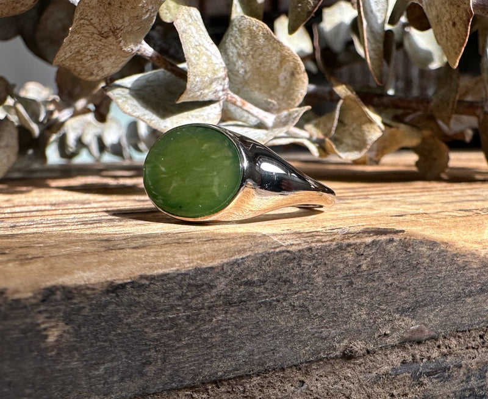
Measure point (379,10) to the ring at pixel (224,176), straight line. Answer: A straight line from point (379,10) to the ring at pixel (224,176) would be 1.6 inches long.
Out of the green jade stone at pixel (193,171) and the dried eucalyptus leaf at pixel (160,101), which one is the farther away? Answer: Comparing the green jade stone at pixel (193,171) with the dried eucalyptus leaf at pixel (160,101), the object at greater depth is the dried eucalyptus leaf.
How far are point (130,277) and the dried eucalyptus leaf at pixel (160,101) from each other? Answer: Point (130,277) and the dried eucalyptus leaf at pixel (160,101) are 1.8 inches apart.
